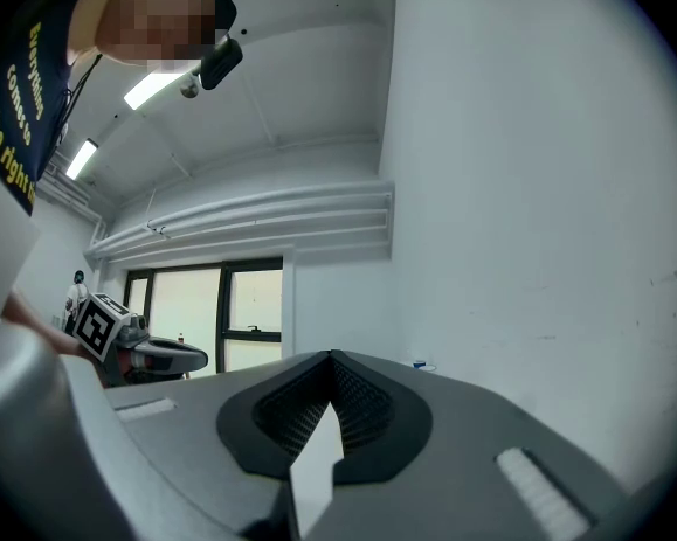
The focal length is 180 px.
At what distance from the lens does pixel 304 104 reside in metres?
1.541

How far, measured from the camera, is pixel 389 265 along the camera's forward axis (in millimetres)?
1647

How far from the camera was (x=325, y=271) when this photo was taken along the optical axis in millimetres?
1682

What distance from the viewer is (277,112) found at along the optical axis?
5.221 feet

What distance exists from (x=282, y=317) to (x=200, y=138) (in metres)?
2.618

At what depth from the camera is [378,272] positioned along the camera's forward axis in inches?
64.57

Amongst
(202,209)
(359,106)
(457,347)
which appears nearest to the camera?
(457,347)

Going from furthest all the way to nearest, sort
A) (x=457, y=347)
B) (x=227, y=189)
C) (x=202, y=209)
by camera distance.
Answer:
(x=227, y=189) → (x=202, y=209) → (x=457, y=347)

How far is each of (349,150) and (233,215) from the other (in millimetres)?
1573

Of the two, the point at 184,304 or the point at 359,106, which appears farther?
the point at 184,304

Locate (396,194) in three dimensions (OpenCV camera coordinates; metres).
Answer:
(0.455, -0.585, 1.256)

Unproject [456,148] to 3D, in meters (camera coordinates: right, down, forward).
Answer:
(0.411, -0.413, 0.463)

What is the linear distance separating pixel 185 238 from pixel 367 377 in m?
2.747

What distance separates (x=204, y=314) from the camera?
1.947 m

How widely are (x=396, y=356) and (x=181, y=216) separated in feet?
8.035

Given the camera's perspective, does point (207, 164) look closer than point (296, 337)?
No

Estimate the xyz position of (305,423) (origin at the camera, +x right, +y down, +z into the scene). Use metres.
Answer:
(-0.019, 0.091, 0.084)

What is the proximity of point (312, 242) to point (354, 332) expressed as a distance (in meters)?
0.966

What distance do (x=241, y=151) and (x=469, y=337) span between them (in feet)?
10.153

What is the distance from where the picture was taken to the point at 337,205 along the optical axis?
150.6 cm

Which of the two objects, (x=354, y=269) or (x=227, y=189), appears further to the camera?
(x=227, y=189)

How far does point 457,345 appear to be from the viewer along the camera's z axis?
23.43 inches

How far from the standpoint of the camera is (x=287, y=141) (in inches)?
78.92
